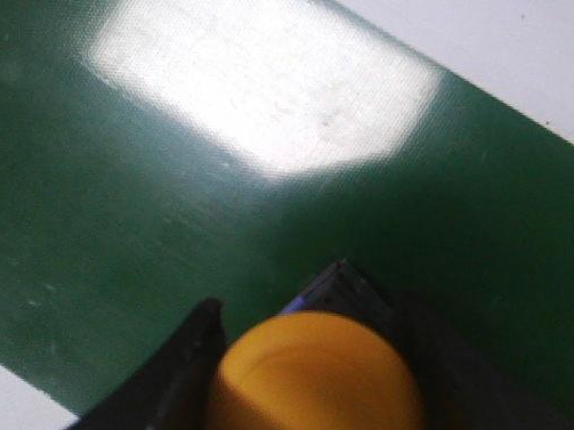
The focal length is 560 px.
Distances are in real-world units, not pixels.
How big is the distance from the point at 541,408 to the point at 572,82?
19.1 centimetres

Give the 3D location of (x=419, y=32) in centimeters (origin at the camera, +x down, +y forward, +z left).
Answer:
(-7.6, 23.1, -5.5)

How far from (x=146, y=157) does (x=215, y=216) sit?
2.7cm

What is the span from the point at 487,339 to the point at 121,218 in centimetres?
11.3

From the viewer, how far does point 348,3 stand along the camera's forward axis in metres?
0.232

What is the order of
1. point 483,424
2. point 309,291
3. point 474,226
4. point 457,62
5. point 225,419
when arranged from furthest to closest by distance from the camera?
point 457,62, point 474,226, point 309,291, point 225,419, point 483,424

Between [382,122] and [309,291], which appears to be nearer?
[309,291]

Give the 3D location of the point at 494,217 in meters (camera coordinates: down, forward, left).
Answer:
(0.001, 0.160, -0.060)

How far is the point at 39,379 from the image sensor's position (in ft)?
0.572

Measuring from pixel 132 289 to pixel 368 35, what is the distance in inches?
4.02

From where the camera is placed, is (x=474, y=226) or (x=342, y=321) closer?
(x=342, y=321)

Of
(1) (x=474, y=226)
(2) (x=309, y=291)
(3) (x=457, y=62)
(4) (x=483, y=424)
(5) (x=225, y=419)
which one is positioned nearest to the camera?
(4) (x=483, y=424)

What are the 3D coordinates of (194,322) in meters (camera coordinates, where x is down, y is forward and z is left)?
(0.019, 0.102, 0.016)

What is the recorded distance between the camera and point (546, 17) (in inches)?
8.94

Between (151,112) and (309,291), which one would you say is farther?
(151,112)

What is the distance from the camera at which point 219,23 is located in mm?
165

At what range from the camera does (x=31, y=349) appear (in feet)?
0.571

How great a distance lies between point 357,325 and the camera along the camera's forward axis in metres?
0.099

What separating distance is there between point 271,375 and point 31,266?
110 millimetres

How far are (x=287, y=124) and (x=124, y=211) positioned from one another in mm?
55

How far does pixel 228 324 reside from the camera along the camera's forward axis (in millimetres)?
169

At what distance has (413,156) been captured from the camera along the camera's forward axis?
0.531 ft

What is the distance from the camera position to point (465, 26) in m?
0.229
